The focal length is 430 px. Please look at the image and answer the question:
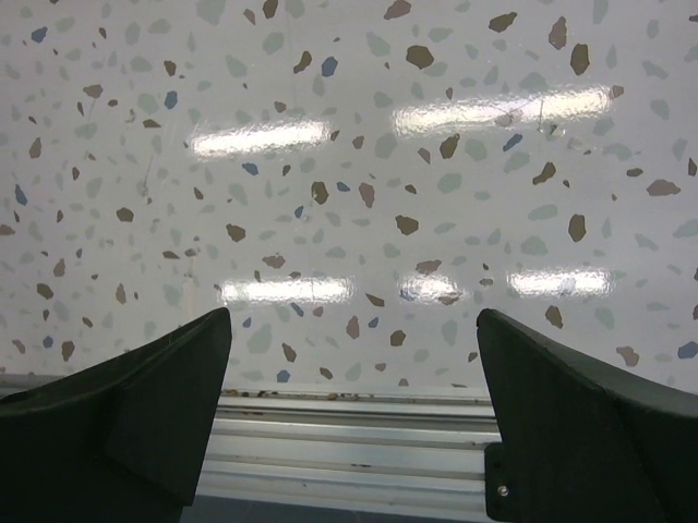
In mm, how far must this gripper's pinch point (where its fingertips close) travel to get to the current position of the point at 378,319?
223

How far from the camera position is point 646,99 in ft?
0.969

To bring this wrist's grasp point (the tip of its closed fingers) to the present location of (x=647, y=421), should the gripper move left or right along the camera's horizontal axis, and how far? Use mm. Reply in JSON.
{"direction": "right", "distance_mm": 44}

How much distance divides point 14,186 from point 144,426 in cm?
46.7

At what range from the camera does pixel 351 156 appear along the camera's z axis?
348mm

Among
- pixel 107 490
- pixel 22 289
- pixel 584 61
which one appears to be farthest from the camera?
pixel 22 289

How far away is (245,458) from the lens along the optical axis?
0.430 meters

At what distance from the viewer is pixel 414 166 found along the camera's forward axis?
339 millimetres

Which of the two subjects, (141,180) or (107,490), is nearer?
(107,490)

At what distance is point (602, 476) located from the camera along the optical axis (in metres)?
0.074

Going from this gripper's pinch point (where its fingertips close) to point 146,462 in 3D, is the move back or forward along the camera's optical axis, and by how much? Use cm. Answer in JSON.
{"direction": "back", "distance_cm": 5.9}

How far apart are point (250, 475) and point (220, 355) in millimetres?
348

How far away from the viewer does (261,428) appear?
41.8cm

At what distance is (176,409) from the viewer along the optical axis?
105mm

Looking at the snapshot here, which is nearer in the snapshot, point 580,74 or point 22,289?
point 580,74

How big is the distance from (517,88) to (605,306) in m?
0.178

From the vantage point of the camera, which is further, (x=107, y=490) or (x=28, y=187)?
(x=28, y=187)

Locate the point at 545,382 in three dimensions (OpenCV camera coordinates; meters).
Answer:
(0.043, 0.026, 0.096)

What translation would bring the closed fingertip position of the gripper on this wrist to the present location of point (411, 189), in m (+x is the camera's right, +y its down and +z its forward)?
(0.044, -0.081, 0.193)

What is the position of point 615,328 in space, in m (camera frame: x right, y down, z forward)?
(0.200, 0.047, 0.329)

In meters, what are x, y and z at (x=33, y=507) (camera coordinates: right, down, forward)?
(-0.048, 0.035, 0.063)

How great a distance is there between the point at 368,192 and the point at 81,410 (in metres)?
0.299

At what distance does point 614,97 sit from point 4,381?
0.663m

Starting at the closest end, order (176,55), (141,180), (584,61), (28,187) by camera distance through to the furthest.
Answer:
(584,61) → (176,55) → (141,180) → (28,187)

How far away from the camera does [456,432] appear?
375mm

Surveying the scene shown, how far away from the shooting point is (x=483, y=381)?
36.1cm
